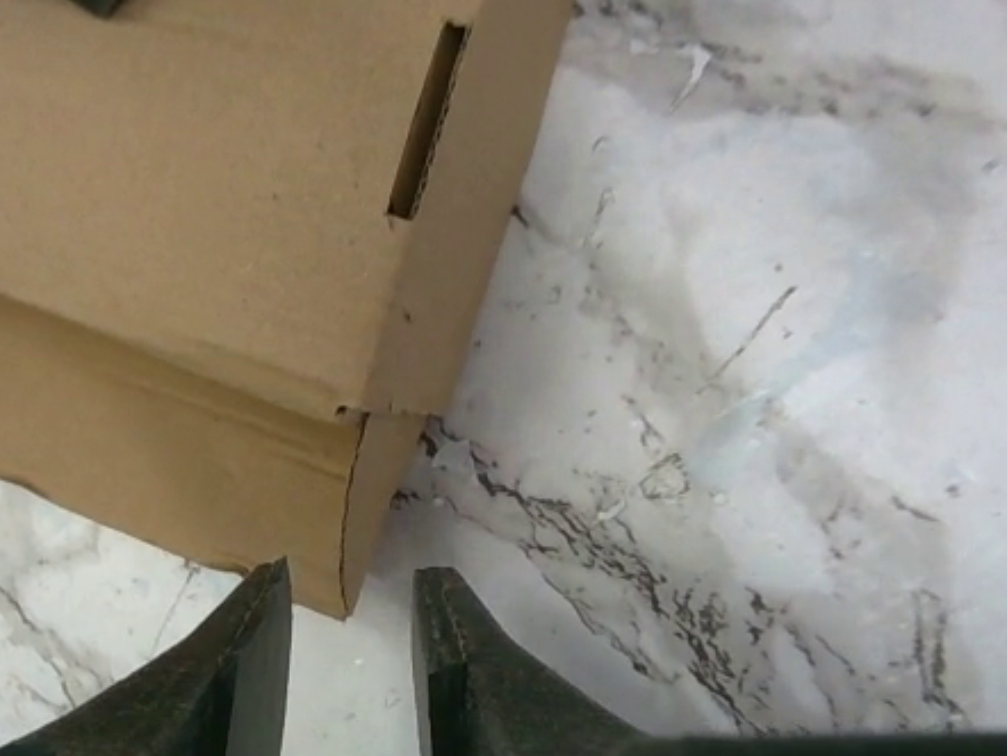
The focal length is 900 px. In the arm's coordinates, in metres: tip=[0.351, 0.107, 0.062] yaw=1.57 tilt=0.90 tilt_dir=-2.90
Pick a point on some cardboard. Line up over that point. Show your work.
Cardboard: at (156, 260)
Going straight down, the gripper lands at: (420, 552)
Offset right in the image ≈ -0.031 m
Offset up in the image ≈ 0.054 m
Image right, in the arm's axes = (cos(yaw), sin(yaw)) = (cos(1.57), sin(1.57)) = (0.001, 1.000)
Image up, in the arm's axes = (-sin(yaw), cos(yaw)) = (-1.000, 0.001)
Move = offset right · image right + offset up · image up = -0.031 · (0.001, 1.000) + 0.054 · (-1.000, 0.001) = (-0.054, -0.031) m
Target = tip + move = (0.351, 0.107) + (-0.054, -0.031) = (0.297, 0.076) m
Length of the move = √((-0.054)² + (-0.031)²) = 0.062 m
Lined up before the move (within 0.02 m)? 0.062 ≥ 0.02, so no
